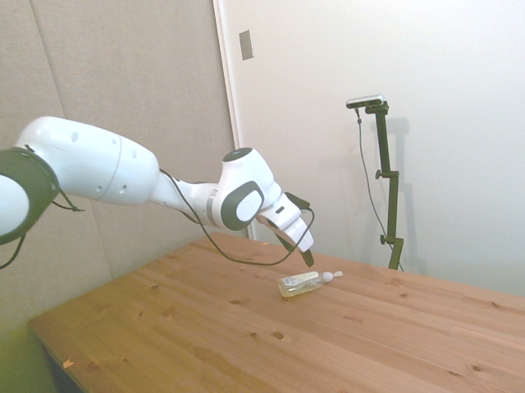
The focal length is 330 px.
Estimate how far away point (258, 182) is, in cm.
68.0
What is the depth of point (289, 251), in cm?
88.4
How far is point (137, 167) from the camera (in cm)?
49.2
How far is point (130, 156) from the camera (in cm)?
48.6
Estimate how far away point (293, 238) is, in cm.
69.9
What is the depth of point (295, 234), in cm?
70.0
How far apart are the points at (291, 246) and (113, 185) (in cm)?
52.5
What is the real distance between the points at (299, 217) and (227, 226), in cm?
16.6
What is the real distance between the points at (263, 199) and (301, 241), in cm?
12.8
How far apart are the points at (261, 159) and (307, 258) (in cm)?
27.6
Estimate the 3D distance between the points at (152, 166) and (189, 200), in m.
0.190
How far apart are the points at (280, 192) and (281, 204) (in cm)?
2.6
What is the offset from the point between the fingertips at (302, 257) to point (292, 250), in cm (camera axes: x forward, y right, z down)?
3.1, -2.3, -1.4
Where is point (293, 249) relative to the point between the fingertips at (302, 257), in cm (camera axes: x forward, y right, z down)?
3.1, -2.1, -1.6
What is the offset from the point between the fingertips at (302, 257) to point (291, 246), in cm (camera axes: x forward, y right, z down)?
2.6, -2.6, -2.4
